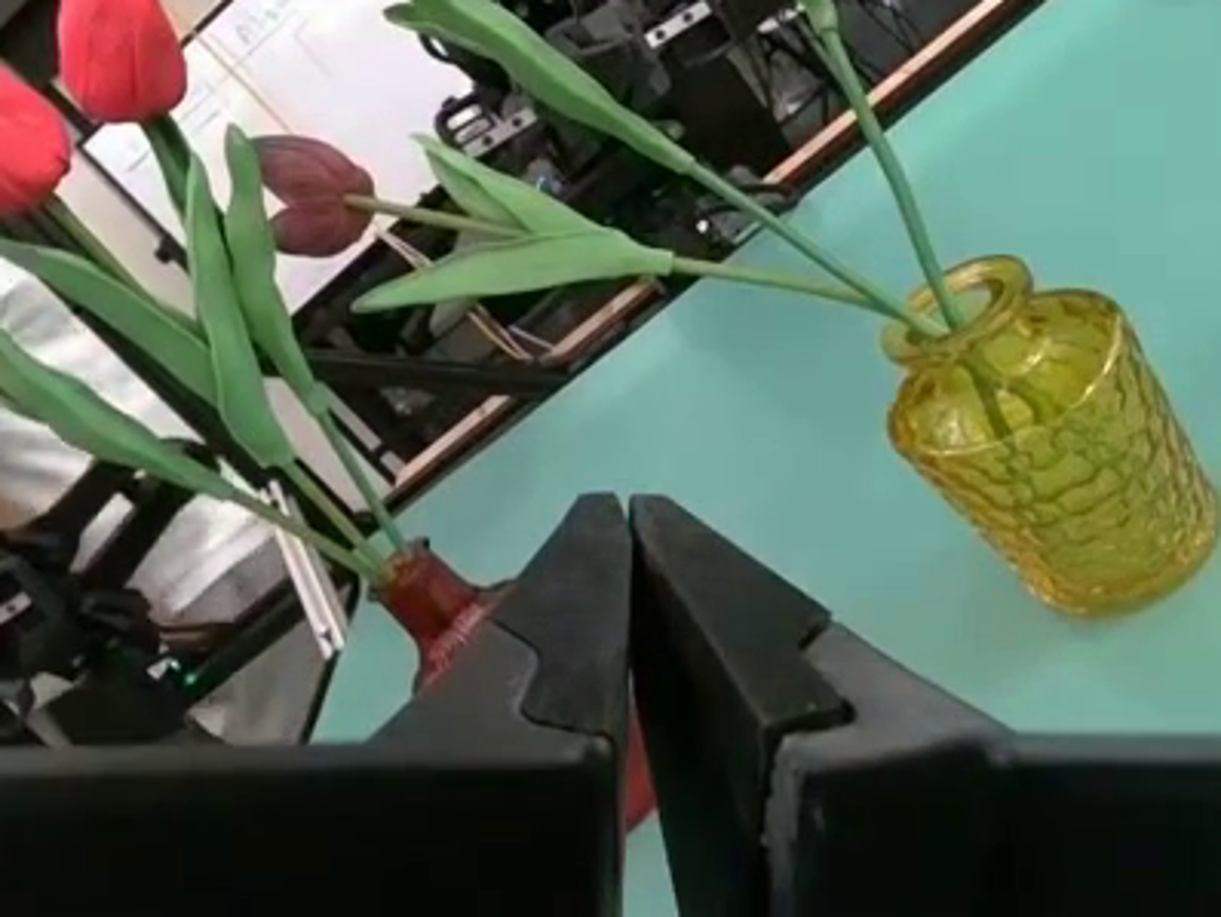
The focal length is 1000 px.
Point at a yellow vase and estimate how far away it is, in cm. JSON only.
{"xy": [1035, 427], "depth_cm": 26.0}
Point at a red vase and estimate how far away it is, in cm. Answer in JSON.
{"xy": [437, 605], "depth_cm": 34.7}
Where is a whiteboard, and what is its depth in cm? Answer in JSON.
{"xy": [305, 69], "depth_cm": 322.3}
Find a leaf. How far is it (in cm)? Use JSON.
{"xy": [593, 256], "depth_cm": 31.7}
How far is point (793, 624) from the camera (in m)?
0.073
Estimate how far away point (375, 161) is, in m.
3.314
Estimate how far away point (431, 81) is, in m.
3.192
